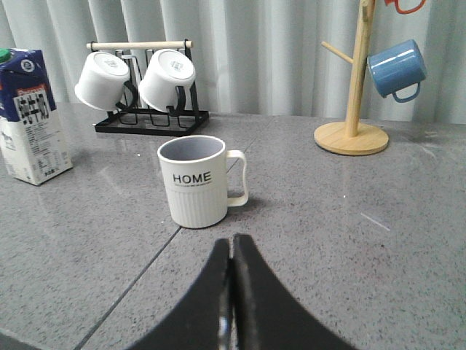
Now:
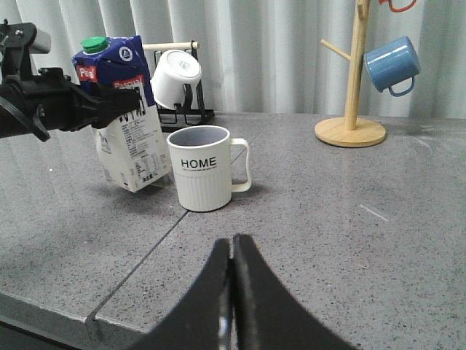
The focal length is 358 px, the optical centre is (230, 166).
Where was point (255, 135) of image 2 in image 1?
[252, 140]
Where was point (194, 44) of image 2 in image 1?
[188, 43]
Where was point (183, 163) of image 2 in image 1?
[175, 178]
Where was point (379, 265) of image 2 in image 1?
[387, 293]
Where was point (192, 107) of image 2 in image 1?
[186, 108]
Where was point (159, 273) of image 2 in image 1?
[148, 302]
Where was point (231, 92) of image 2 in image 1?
[226, 93]
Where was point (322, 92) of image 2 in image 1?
[321, 94]
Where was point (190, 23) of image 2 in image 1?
[184, 20]
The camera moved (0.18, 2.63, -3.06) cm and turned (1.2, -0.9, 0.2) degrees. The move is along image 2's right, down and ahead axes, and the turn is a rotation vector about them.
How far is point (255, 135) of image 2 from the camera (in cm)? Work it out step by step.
In image 1: (252, 140)
Lens distortion: small
Without the rotation = (252, 140) rotated by (-1.2, 0.9, -0.2) degrees = (258, 147)
Disparity in y = 147 − 135 = 12 px
Pixels from centre = 147 − 166 = -19 px
Depth = (focal length × move down − pixels from centre × move ahead) ÷ disparity = (358 × 2.63 − (-19) × (-3.06)) ÷ 12 = (941.54 − 58.14) ÷ 12 = 883.4 ÷ 12 = 73.6 cm
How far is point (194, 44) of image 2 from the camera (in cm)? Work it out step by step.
In image 1: (188, 43)
Lens distortion: small
Without the rotation = (188, 43) rotated by (-1.2, 0.9, -0.2) degrees = (194, 52)
Disparity in y = 52 − 44 = 8 px, too small to triangulate
Depth by eye ≈ 74.0 cm
